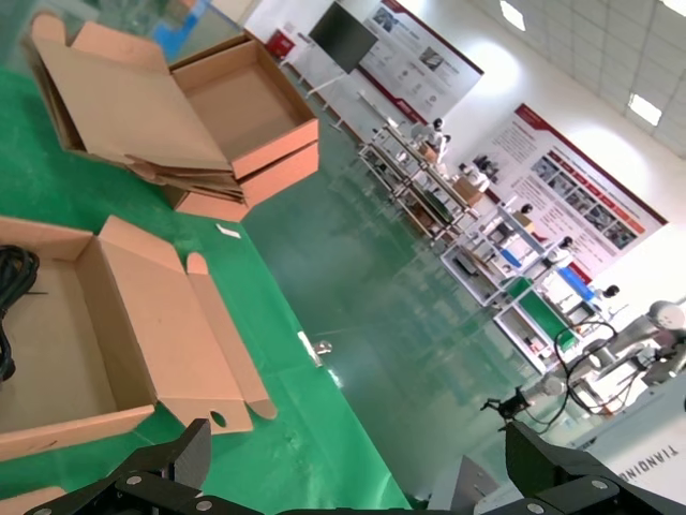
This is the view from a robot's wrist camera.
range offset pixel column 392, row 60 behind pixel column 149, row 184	20.3 ft
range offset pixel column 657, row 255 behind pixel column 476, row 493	11.9 ft
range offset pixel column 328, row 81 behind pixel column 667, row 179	3.4 ft
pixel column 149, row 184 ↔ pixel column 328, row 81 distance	21.5 ft
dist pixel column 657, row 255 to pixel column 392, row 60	16.3 ft
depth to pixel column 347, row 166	20.6 ft
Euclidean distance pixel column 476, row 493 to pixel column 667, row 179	19.1 ft
